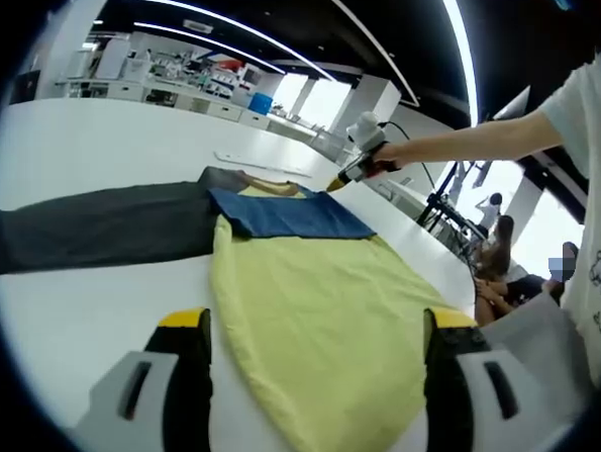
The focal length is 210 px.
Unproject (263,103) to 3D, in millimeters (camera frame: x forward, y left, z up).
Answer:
(2393, 506, 1562)

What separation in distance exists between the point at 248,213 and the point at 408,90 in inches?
195.62

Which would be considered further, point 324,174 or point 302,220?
point 324,174

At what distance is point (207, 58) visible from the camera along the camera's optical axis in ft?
13.586

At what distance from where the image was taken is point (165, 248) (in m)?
0.174

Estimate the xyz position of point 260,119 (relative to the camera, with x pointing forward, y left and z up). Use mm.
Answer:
(2331, 509, 1279)

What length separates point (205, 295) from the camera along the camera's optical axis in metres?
0.158

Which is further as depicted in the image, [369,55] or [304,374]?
[369,55]

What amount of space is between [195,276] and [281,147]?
2.493 ft

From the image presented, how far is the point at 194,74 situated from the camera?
4.098 metres

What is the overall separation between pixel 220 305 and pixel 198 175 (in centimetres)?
25.0

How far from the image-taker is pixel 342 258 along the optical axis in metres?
0.304

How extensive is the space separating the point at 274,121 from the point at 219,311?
292.6cm

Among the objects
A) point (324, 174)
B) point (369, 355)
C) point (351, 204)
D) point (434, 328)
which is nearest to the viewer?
point (434, 328)

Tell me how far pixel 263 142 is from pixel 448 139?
0.652 meters

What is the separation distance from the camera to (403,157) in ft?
1.320

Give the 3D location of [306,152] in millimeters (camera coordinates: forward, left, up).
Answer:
(1013, -27, 365)

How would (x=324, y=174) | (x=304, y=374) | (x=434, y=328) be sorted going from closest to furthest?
(x=434, y=328), (x=304, y=374), (x=324, y=174)

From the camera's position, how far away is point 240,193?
32.9cm

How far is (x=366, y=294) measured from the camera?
0.251 metres

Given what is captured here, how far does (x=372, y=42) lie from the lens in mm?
2481

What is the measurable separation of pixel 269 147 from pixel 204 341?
0.748 metres

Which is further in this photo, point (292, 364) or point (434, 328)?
point (292, 364)
